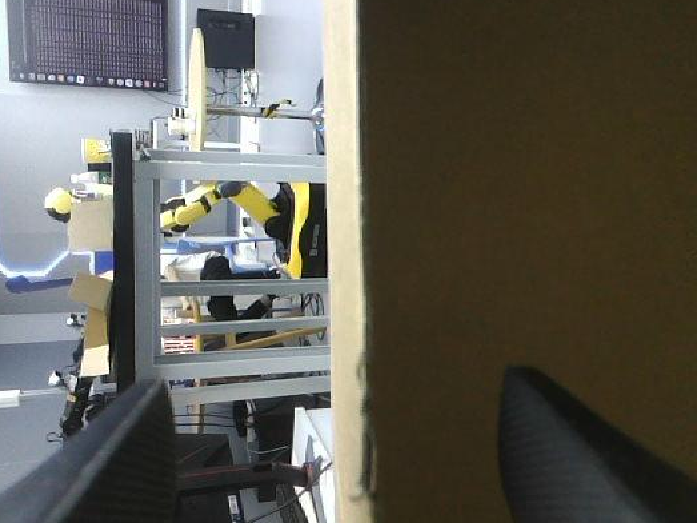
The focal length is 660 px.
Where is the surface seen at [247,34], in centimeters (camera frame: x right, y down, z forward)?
(-80.5, -181.0, 519.5)

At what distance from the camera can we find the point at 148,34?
512.6cm

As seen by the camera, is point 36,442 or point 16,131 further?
point 16,131

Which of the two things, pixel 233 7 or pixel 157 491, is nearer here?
pixel 157 491

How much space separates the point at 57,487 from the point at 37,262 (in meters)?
5.721

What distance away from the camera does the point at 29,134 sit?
503.9 centimetres

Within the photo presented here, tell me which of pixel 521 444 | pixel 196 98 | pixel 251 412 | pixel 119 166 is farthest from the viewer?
pixel 196 98

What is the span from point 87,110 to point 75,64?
346 mm

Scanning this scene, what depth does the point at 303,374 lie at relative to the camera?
2162 millimetres

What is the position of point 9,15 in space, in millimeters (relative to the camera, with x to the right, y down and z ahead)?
(-2508, -1826, 4825)

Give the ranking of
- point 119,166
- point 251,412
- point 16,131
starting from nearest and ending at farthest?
point 119,166 → point 251,412 → point 16,131

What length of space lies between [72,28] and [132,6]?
483 mm

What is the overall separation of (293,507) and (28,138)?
170.97 inches

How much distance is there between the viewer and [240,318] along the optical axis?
11.897ft

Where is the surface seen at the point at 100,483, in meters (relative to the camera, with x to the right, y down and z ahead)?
(-0.032, 0.029, 0.086)

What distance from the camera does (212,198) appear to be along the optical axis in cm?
339.5

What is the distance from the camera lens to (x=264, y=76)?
5.193 metres

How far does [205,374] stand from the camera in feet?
6.280

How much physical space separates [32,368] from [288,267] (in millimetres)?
2722

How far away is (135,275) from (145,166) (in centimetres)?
29.8

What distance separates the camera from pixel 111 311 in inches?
70.01

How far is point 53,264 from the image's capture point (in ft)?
17.315

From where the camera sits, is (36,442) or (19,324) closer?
(36,442)
